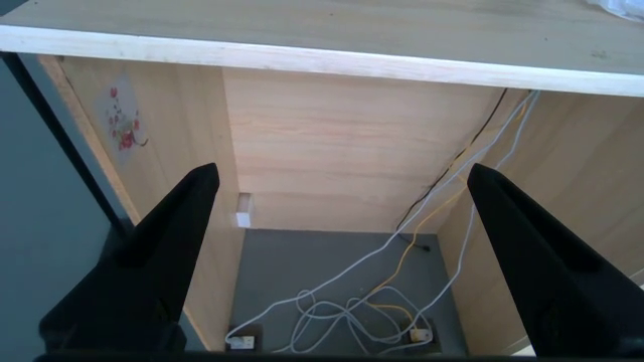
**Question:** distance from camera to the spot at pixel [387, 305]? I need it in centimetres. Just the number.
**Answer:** 117.9

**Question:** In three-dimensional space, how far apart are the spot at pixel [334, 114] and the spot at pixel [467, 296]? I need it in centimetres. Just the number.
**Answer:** 75.5

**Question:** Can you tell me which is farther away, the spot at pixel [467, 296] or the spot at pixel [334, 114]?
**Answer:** spot at pixel [467, 296]

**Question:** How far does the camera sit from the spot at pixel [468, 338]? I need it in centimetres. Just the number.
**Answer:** 113.2

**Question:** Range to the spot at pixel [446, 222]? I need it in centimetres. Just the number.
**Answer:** 128.7

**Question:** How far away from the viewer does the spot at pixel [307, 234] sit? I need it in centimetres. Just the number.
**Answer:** 132.1

